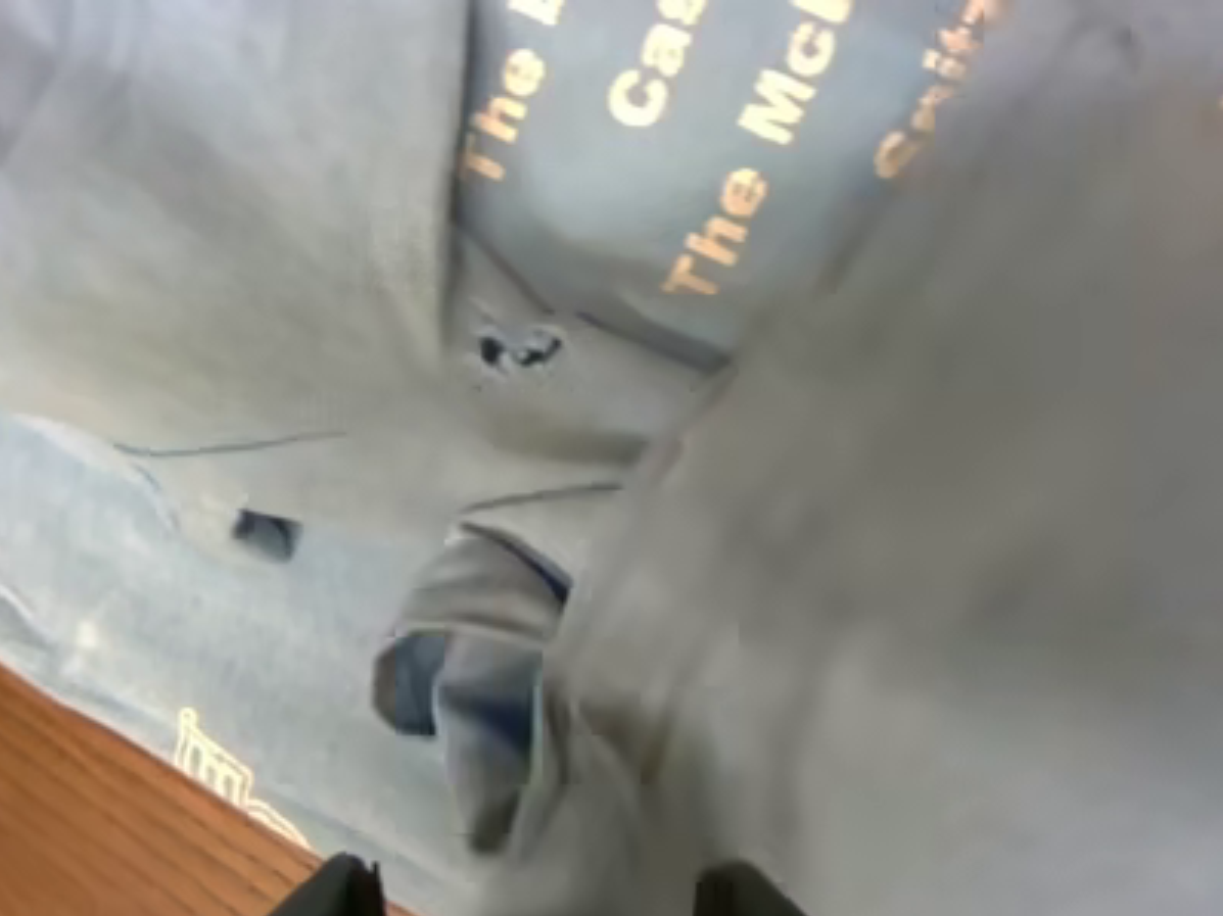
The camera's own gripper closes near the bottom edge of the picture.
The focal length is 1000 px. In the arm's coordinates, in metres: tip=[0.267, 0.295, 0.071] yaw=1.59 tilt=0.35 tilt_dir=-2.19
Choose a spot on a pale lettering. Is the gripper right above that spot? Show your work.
Pale lettering: pixel (770, 117)
Spot straight below the gripper: (609, 765)
Gap right in the picture ≈ 0.014 m
Gap up in the picture ≈ 0.083 m
Picture right, in the arm's axes = (cos(yaw), sin(yaw)) = (cos(1.59), sin(1.59)) = (-0.019, 1.000)
Picture up, in the arm's axes = (-sin(yaw), cos(yaw)) = (-1.000, -0.019)
Move = gap right × picture right + gap up × picture up = 0.014 × (-0.019, 1.000) + 0.083 × (-1.000, -0.019) = (-0.083, 0.012) m
New position = tip + move = (0.267, 0.295) + (-0.083, 0.012) = (0.184, 0.307) m
Distance to move = √((-0.083)² + 0.012²) = 0.084 m
Lined up (within 0.02 m)? 0.084 ≥ 0.02, so no
